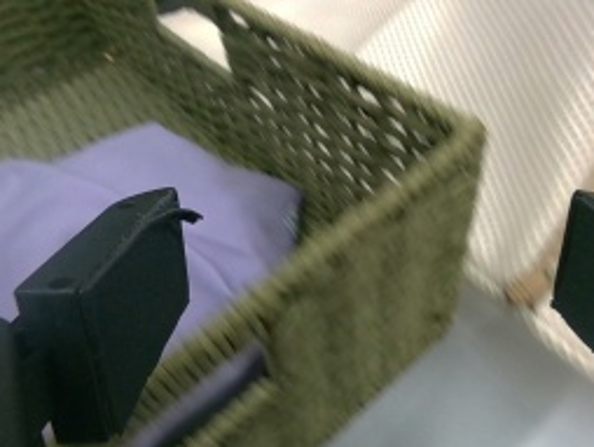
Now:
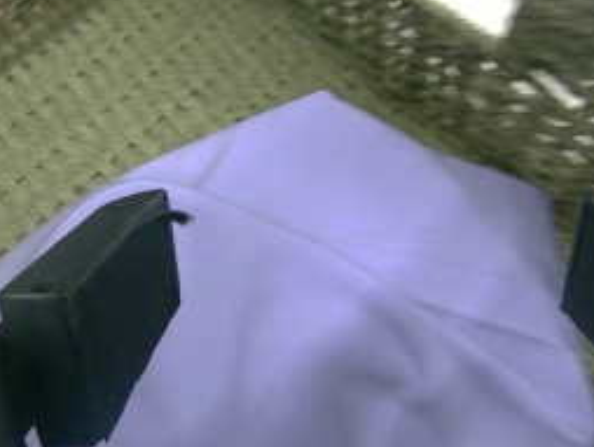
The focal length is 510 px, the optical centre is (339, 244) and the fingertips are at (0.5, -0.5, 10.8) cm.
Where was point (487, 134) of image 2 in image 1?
[256, 147]
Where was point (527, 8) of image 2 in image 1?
[226, 45]
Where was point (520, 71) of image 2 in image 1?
[245, 91]
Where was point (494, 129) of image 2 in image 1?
[258, 143]
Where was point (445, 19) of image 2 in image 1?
[211, 69]
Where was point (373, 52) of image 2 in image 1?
[202, 110]
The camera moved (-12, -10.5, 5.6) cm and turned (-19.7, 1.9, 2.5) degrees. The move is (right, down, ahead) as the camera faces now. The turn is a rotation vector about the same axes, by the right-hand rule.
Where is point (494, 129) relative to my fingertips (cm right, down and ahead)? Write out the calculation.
Match in image 1: (258, 143)
Lens distortion: small
Without the rotation = (258, 143) rotated by (19.7, -1.9, -2.5) degrees = (218, -58)
Parallax in x = 218 - 494 = -276 px
Pixels from centre = 218 - 339 = -121 px
Depth = (focal length * move right - pixels from centre * move ahead) / parallax = (510 * (-12) - (-121) * 5.6) / (-276) = (-6120 - (-677.6)) / (-276) = -5442.4 / (-276) = 19.7 cm
Right of the camera = (x - centre x) * depth / focal length = (494 - 339) * 19.7 / 510 = 6.0 cm
Down from the camera = (y - centre y) * depth / focal length = (129 - 244) * 19.7 / 510 = -4.4 cm
Offset = (right, down, depth) - fingertips = (6.0, -4.4, 19.7) - (0.5, -0.5, 10.8) = (5.5, -3.9, 8.9) cm
Between the fingers? no
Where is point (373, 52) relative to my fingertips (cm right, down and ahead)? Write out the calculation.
Match in image 1: (202, 110)
Lens distortion: small
Without the rotation = (202, 110) rotated by (19.7, -1.9, -2.5) degrees = (147, -100)
Parallax in x = 147 - 373 = -226 px
Pixels from centre = 147 - 339 = -192 px
Depth = (focal length * move right - pixels from centre * move ahead) / parallax = (510 * (-12) - (-192) * 5.6) / (-226) = (-6120 - (-1075.2)) / (-226) = -5044.8 / (-226) = 22.3 cm
Right of the camera = (x - centre x) * depth / focal length = (373 - 339) * 22.3 / 510 = 1.5 cm
Down from the camera = (y - centre y) * depth / focal length = (52 - 244) * 22.3 / 510 = -8.4 cm
Offset = (right, down, depth) - fingertips = (1.5, -8.4, 22.3) - (0.5, -0.5, 10.8) = (1.0, -7.9, 11.5) cm
Between the fingers? no
